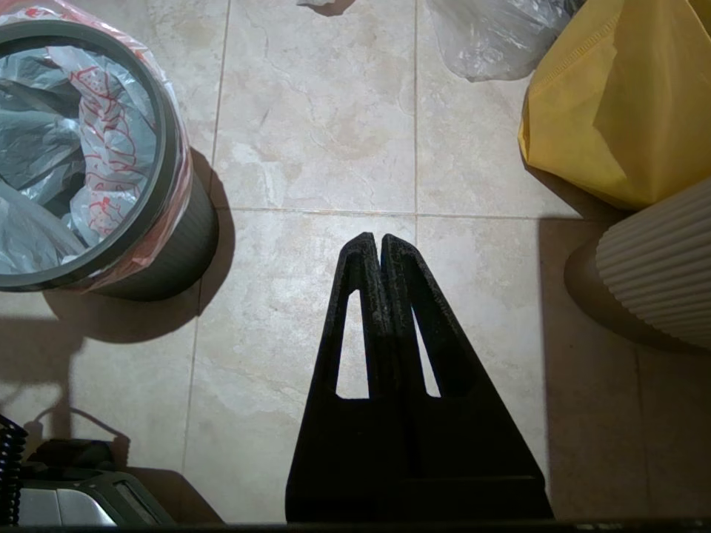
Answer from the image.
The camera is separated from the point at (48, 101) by 0.50 meters.
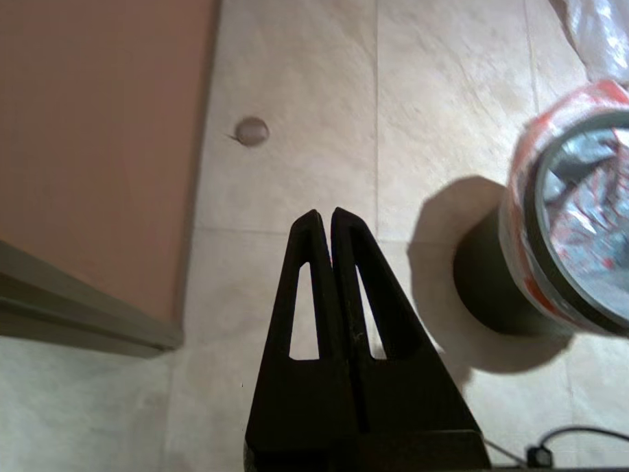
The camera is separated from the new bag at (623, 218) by 0.59 meters.
